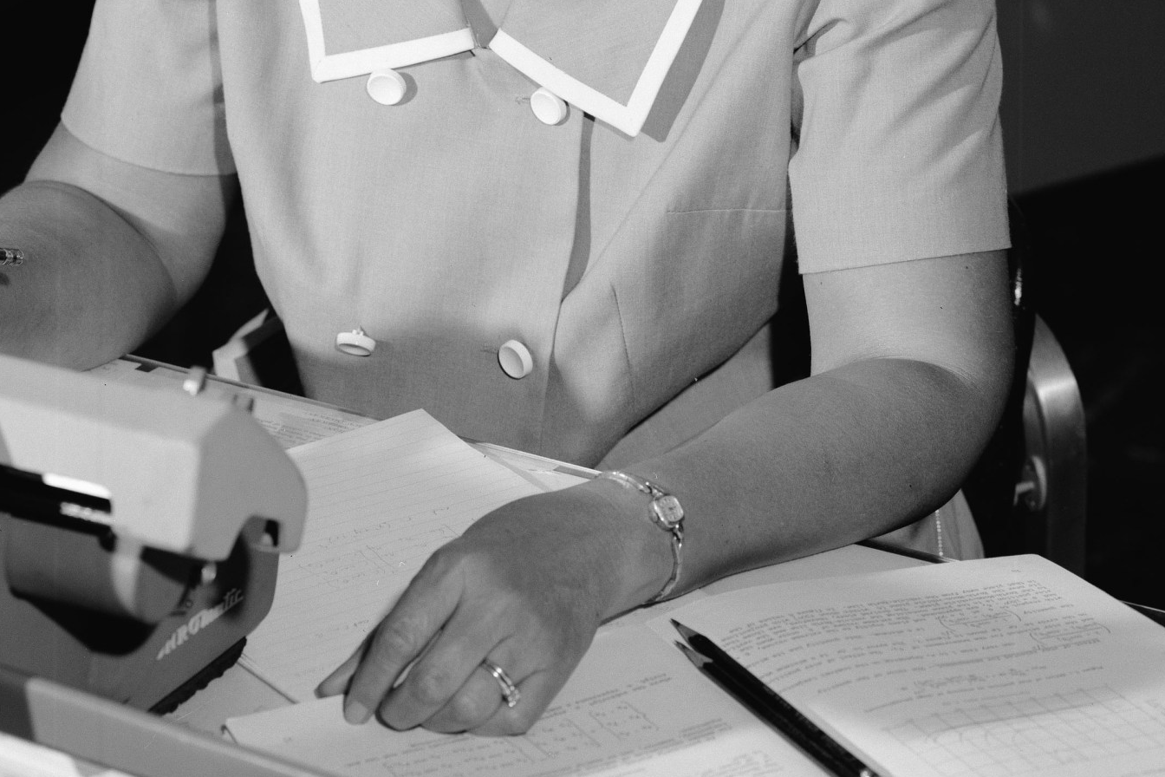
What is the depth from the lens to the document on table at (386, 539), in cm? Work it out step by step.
Edge pixels: (241, 660), (472, 448)
Real size across the view ≈ 12.5 cm
Size in the image = sqrt((472 - 241)^2 + (660 - 448)^2) = 314 px
Focal length ≈ 4320 px
Distance from the camera = focal length * real size / size in the image = 4320 * 12.5 / 314 = 172.0 cm
